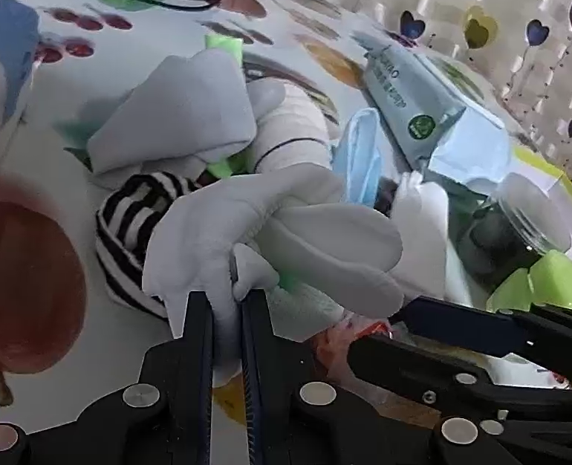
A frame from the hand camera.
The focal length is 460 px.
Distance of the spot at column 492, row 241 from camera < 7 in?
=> No
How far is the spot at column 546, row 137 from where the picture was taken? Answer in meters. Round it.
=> Around 0.87 m
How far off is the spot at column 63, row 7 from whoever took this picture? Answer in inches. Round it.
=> Around 11 in
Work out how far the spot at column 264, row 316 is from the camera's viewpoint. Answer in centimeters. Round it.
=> Around 10 cm
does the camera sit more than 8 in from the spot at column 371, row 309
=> No
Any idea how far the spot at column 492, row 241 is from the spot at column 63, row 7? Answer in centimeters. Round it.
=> Around 35 cm
